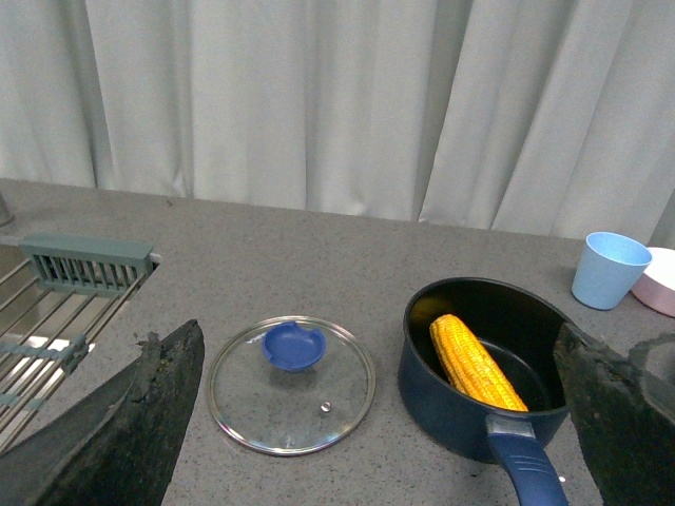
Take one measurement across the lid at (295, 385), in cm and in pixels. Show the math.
Actual span ≈ 16.5 cm
Edge pixels: (208, 385), (374, 385)
Apparent span = 374 - 208 = 166 px
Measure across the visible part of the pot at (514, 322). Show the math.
Actual span ≈ 17.9 cm
Edge pixels: (482, 460), (483, 278)
Apparent span = √((483 - 482)² + (460 - 278)²) = 182 px
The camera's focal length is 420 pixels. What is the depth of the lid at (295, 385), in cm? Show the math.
Distance = focal length × actual span / apparent span = 420 × 16.5 / 166 = 41.7 cm
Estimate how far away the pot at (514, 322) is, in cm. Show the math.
Distance = focal length × actual span / apparent span = 420 × 17.9 / 182 = 41.3 cm
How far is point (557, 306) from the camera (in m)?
0.56
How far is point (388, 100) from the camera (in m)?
0.61
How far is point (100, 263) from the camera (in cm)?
61.3
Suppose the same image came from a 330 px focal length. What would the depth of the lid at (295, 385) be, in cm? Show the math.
Distance = focal length × actual span / apparent span = 330 × 16.5 / 166 = 32.8 cm
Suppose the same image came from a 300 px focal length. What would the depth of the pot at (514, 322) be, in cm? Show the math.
Distance = focal length × actual span / apparent span = 300 × 17.9 / 182 = 29.5 cm
